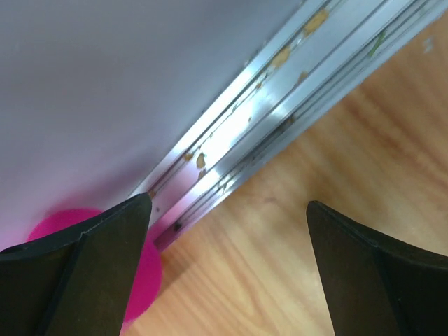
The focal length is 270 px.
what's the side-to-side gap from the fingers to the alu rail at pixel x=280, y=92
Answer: Right: 0.034 metres.
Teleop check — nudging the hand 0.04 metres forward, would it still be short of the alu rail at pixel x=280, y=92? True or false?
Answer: True.
